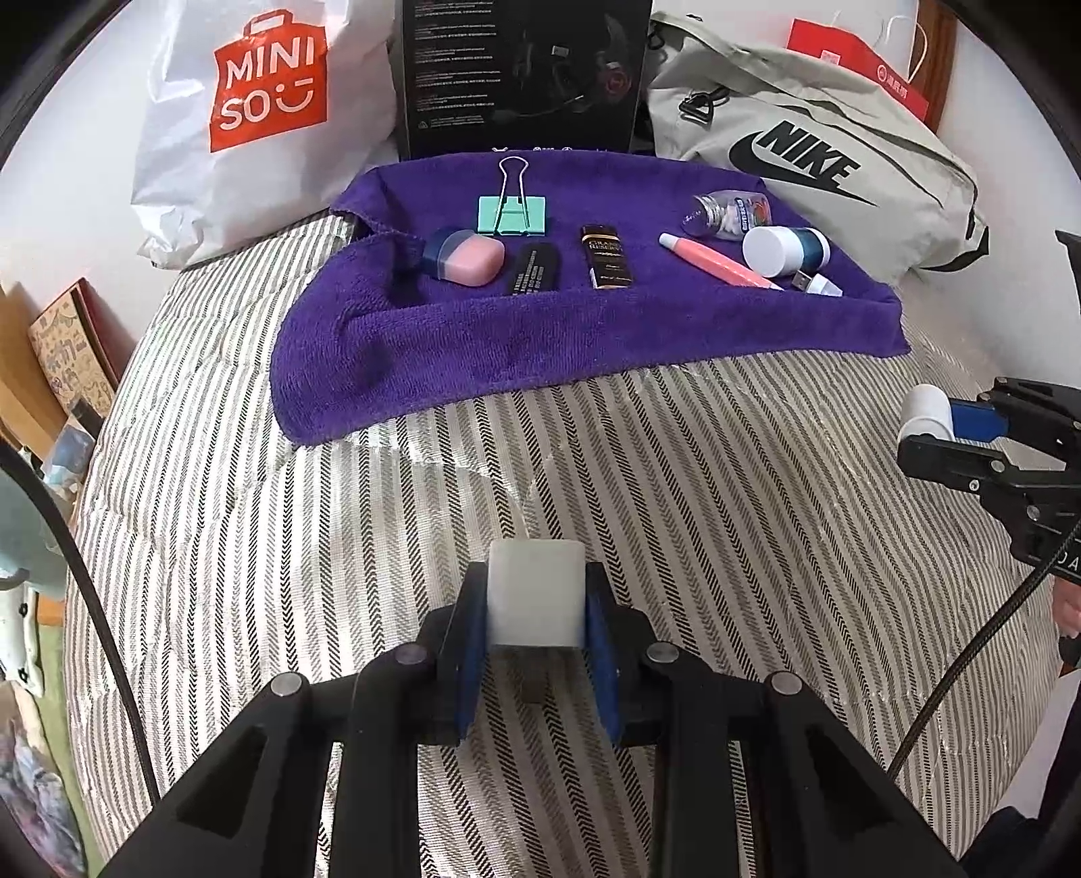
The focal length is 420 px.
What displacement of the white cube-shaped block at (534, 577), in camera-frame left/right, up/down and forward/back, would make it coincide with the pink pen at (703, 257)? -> 103 millimeters right, 156 millimeters up, 110 millimeters forward
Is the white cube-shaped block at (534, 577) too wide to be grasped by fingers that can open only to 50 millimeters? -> No
